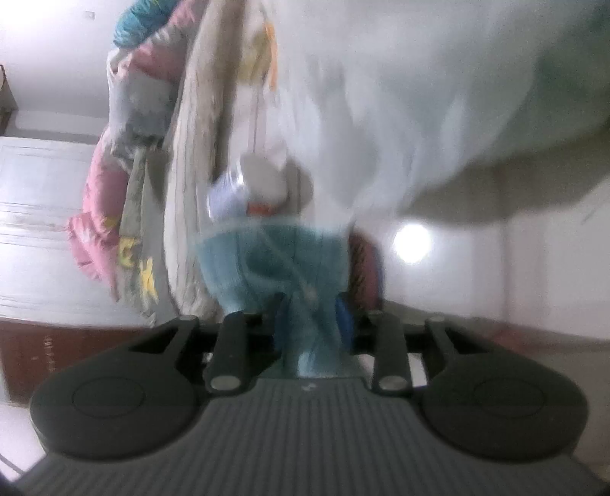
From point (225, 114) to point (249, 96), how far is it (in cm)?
6.3

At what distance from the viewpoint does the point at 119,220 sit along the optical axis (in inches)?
38.49

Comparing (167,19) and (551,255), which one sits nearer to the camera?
(551,255)

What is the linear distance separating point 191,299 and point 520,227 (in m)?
0.33

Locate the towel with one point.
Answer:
[275, 260]

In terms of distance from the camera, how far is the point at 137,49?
622 millimetres

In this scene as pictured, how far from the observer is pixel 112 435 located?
0.110 feet

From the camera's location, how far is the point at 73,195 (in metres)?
2.05

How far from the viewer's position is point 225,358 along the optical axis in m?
0.07

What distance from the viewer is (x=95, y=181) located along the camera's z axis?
0.88 m

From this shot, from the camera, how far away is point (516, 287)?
108mm

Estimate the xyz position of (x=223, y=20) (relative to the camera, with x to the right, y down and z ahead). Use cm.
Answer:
(-15.7, -39.5, 39.7)

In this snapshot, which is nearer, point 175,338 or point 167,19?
point 175,338

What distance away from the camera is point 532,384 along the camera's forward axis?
4.4 cm

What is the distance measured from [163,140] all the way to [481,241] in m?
0.74

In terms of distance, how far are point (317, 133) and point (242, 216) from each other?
0.13 m

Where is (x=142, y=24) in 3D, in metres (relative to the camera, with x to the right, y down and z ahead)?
(-0.660, -0.830, 0.746)

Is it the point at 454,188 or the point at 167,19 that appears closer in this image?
the point at 454,188
